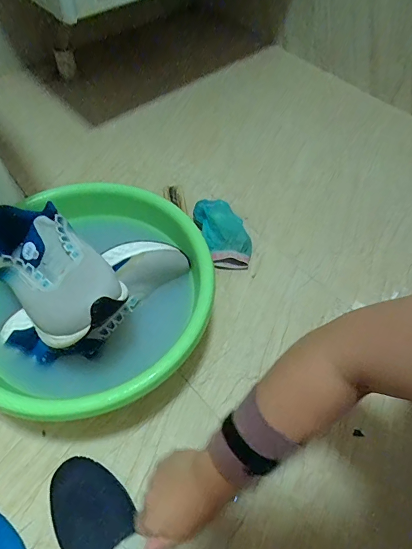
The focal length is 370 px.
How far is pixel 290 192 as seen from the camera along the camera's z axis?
87.7 cm

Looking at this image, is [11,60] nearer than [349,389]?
No

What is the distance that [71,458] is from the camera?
50.5cm

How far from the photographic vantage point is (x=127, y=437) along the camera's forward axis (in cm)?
52.6

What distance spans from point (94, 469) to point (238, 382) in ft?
0.764

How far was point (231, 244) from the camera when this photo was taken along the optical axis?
26.32 inches

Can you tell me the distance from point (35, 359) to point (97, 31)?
2.618 ft

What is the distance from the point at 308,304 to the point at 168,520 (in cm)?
39.1

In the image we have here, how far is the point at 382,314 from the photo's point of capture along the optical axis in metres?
0.324

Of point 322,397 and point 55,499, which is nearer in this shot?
point 322,397

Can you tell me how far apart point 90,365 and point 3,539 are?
22.8 cm

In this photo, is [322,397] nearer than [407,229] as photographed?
Yes

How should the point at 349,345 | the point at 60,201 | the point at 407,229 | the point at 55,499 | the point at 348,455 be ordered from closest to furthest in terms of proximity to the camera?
the point at 349,345
the point at 55,499
the point at 348,455
the point at 60,201
the point at 407,229

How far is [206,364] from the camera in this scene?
0.584 metres

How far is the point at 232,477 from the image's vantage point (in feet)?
1.290

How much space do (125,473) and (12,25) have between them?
1057 millimetres

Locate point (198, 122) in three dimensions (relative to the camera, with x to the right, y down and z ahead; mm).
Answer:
(-21, -405, 975)

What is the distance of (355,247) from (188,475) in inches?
20.74

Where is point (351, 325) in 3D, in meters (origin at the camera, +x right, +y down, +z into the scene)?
(0.135, 0.048, 0.342)

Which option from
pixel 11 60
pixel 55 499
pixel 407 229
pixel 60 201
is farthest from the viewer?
pixel 11 60

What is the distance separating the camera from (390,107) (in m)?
0.931

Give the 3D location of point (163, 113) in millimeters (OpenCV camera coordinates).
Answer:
(-115, -437, 994)

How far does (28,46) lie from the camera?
0.950m
